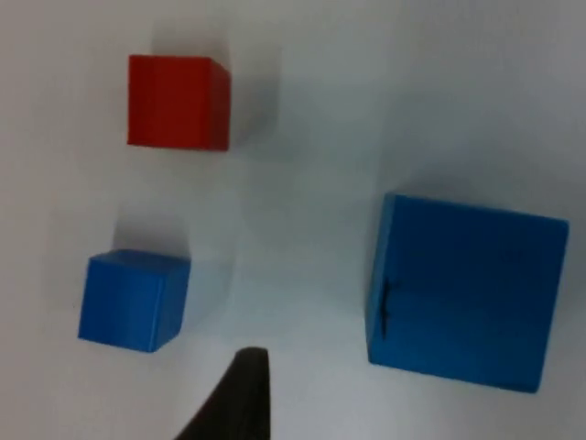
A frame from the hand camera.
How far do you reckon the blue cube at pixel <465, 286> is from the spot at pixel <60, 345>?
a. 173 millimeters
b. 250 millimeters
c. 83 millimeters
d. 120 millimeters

a. 173 millimeters

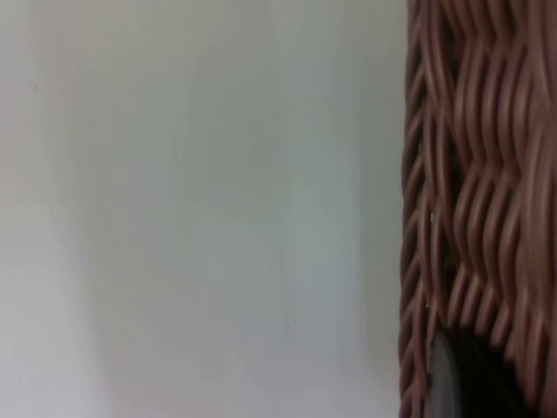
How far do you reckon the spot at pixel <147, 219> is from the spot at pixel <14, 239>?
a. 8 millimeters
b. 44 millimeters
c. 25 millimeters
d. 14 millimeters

b. 44 millimeters

